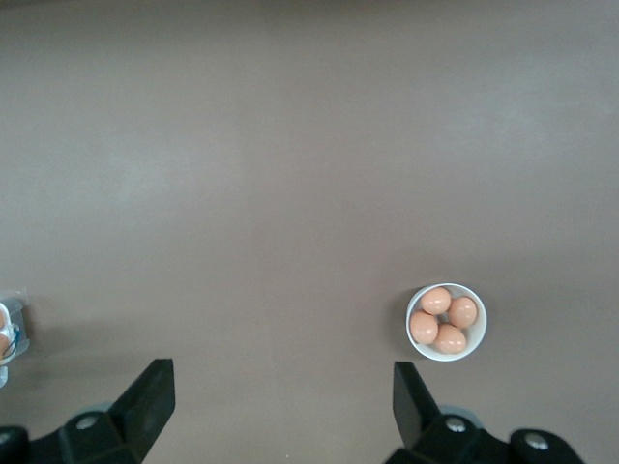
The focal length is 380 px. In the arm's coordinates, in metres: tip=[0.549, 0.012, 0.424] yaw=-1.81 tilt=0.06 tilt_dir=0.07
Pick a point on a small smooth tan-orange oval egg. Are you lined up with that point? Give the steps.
Small smooth tan-orange oval egg: pixel (424, 326)
Spot straight below the gripper: (307, 254)
Offset right in the image ~ 0.171 m
Offset up in the image ~ -0.101 m
Image right, in the arm's axes = (cos(yaw), sin(yaw)) = (cos(-1.81), sin(-1.81)) = (-0.237, -0.972)
Image up, in the arm's axes = (-sin(yaw), cos(yaw)) = (0.972, -0.237)
Move = offset right * image right + offset up * image up = 0.171 * (-0.237, -0.972) + (-0.101) * (0.972, -0.237) = (-0.139, -0.142) m
Target = tip + move = (0.549, 0.012) + (-0.139, -0.142) = (0.410, -0.130) m
Length of the move = sqrt((-0.139)**2 + (-0.142)**2) = 0.199 m
Lined up (within 0.02 m)? 0.199 >= 0.02, so no
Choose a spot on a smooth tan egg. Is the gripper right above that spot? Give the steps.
Smooth tan egg: pixel (450, 342)
Spot straight below the gripper: (307, 254)
Offset right in the image ~ 0.208 m
Offset up in the image ~ -0.125 m
Image right, in the arm's axes = (cos(yaw), sin(yaw)) = (cos(-1.81), sin(-1.81)) = (-0.237, -0.972)
Image up, in the arm's axes = (-sin(yaw), cos(yaw)) = (0.972, -0.237)
Move = offset right * image right + offset up * image up = 0.208 * (-0.237, -0.972) + (-0.125) * (0.972, -0.237) = (-0.171, -0.173) m
Target = tip + move = (0.549, 0.012) + (-0.171, -0.173) = (0.378, -0.161) m
Length of the move = sqrt((-0.171)**2 + (-0.173)**2) = 0.243 m
Lined up (within 0.02 m)? 0.243 >= 0.02, so no
